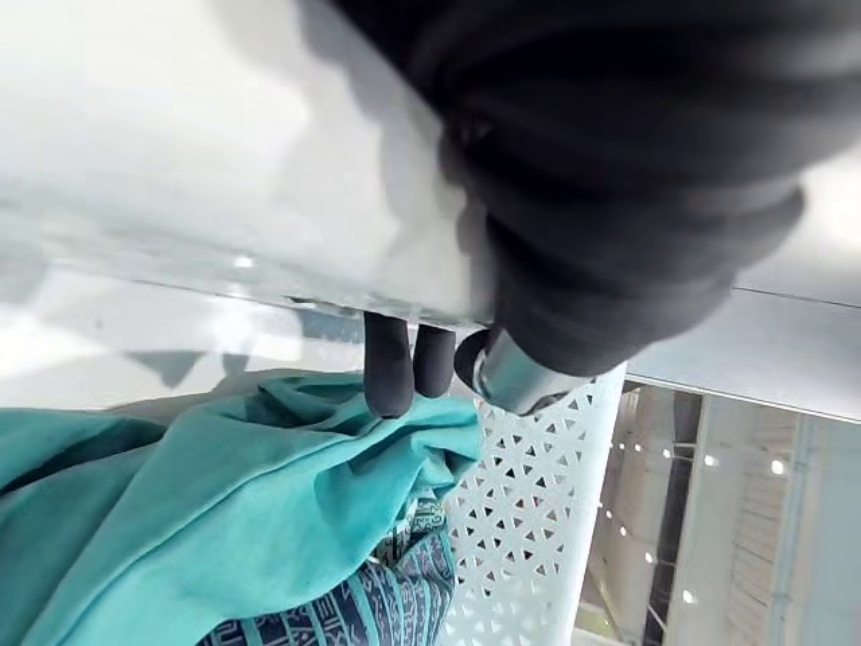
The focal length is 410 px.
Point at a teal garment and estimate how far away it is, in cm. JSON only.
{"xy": [148, 534], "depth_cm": 10.9}
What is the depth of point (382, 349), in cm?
13.6
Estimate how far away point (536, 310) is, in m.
0.070
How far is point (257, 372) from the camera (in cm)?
20.1
